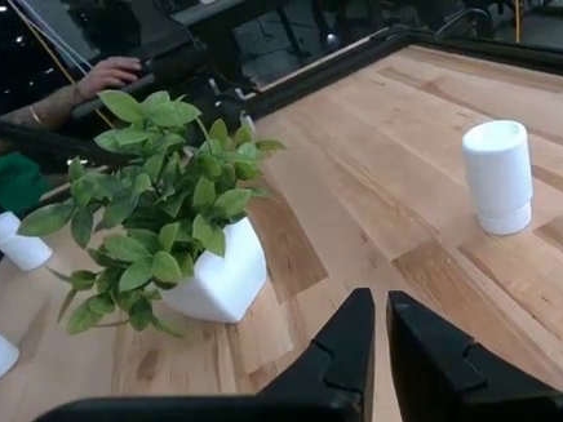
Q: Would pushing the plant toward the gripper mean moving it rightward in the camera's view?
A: yes
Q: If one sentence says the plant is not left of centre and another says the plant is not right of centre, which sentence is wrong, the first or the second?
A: the first
